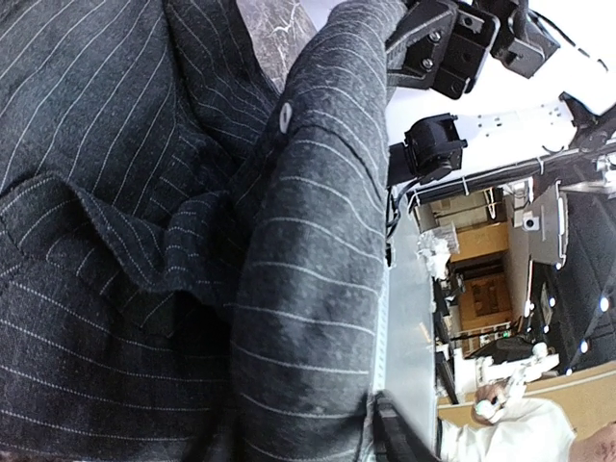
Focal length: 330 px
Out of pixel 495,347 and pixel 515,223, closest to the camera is pixel 515,223.
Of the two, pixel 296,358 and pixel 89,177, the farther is pixel 89,177.
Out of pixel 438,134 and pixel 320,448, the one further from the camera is pixel 438,134.
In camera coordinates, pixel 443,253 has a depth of 33 inches.
